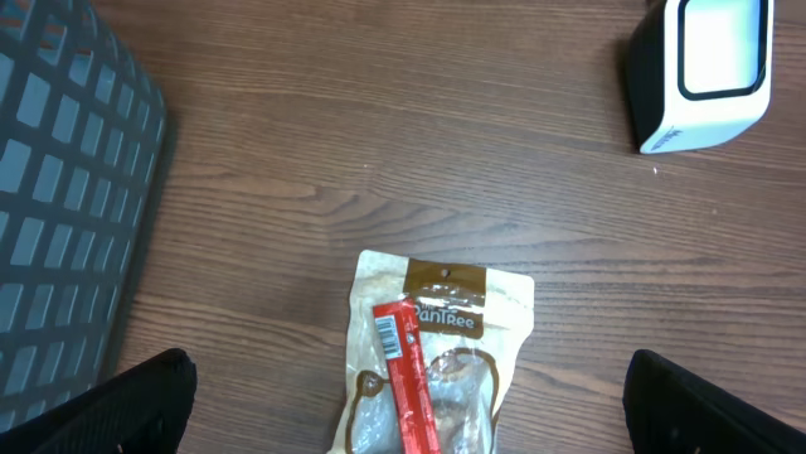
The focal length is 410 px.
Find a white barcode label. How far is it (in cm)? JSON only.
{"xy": [384, 322], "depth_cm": 32.7}
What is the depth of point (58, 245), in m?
0.243
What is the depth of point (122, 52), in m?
0.282
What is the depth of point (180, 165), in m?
0.381
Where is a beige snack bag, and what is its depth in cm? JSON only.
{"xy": [474, 300], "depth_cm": 34.7}
